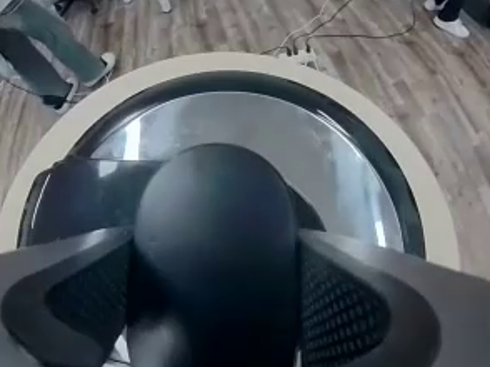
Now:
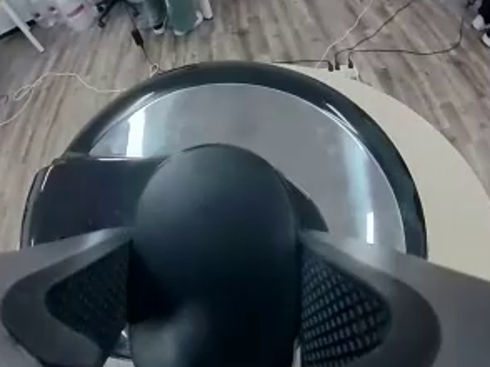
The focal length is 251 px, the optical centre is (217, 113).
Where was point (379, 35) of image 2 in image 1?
[333, 21]
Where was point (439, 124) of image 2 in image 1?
[392, 101]
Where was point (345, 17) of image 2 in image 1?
[301, 5]
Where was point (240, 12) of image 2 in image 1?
[198, 4]
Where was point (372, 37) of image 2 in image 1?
[327, 23]
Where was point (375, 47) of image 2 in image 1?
[330, 32]
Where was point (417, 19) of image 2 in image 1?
[371, 3]
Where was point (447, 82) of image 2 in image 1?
[399, 62]
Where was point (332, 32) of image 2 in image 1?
[288, 20]
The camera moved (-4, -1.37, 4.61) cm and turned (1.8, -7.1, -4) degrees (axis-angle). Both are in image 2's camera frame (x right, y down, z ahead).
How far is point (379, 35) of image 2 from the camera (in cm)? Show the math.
Same point in image 1: (333, 21)
Lens distortion: too large to triangulate
Estimated depth ≈ 157.1 cm
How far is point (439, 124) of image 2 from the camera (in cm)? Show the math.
Same point in image 1: (392, 101)
Lens distortion: too large to triangulate
Estimated depth ≈ 113.4 cm
